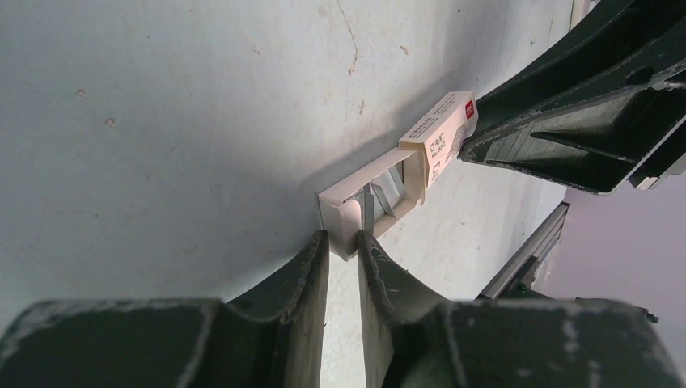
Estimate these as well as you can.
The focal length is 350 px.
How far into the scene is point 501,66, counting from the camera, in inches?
Roughly 9.9 inches.

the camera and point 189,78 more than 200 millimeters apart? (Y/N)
N

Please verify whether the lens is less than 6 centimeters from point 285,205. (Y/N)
N

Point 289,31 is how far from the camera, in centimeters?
That's 11.2 centimeters.

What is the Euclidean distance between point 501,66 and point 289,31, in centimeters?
Around 19.5 centimeters, point to point.

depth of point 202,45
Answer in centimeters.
Somewhere near 9.4 centimeters.

